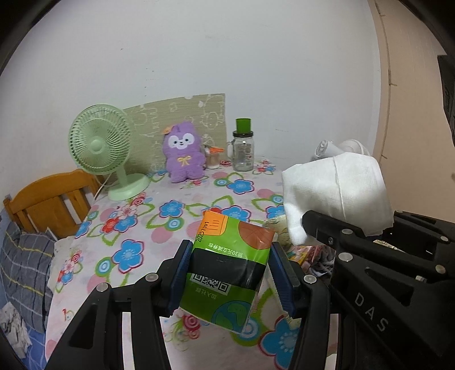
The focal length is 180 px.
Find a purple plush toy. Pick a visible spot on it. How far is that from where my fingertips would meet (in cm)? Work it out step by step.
Where the fingertips would meet: pixel (229, 244), depth ≈ 13.1 cm
Purple plush toy: pixel (184, 152), depth ≈ 56.0 cm
Ahead = object depth - fingertip depth = 56.0 - 13.1 = 42.9 cm
Right of the fingertips ≈ -14.8 cm
Down from the fingertips ≈ -19.0 cm
Total distance = sqrt(ahead^2 + right^2 + down^2) = sqrt(42.9^2 + (-14.8)^2 + (-19.0)^2) = 49.2 cm
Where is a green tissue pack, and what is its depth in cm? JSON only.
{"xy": [230, 267], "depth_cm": 9.9}
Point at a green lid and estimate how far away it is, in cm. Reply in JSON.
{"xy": [243, 125], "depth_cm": 54.9}
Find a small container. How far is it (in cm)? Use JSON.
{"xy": [213, 158], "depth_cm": 63.6}
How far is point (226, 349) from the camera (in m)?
0.178
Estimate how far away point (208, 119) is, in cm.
63.2
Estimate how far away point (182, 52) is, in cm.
45.5
